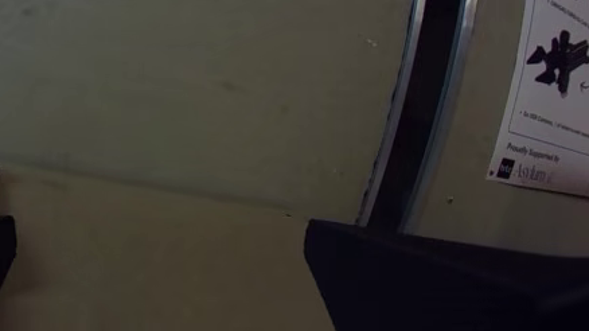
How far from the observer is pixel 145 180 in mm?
554

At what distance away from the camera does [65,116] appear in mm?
500

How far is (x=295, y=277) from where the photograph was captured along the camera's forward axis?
43.5 cm

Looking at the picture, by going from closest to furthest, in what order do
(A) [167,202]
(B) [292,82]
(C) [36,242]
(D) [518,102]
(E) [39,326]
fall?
(E) [39,326] < (C) [36,242] < (A) [167,202] < (B) [292,82] < (D) [518,102]

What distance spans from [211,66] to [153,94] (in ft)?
0.26

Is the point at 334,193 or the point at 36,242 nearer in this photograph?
the point at 36,242

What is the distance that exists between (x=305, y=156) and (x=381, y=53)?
174 millimetres

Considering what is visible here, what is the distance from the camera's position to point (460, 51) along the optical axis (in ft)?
2.09

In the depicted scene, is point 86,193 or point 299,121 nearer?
point 86,193

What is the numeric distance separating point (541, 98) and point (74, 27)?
0.74 m

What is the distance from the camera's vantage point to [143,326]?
11.72 inches

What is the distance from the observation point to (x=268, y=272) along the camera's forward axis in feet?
1.42

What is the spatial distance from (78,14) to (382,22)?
0.39 metres

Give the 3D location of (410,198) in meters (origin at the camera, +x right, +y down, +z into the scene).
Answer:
(0.180, 0.052, 0.693)

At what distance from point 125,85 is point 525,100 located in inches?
24.76

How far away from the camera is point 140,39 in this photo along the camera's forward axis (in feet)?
1.66

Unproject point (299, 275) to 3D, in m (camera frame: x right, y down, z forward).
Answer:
(0.008, 0.106, 0.444)

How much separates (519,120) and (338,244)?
2.400 feet

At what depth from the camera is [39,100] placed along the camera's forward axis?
0.48 meters

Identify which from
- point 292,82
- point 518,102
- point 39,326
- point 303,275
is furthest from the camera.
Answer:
point 518,102

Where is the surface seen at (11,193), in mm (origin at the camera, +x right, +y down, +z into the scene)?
(-280, 34, 402)

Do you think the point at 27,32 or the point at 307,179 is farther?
the point at 307,179

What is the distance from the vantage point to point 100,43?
49.1cm
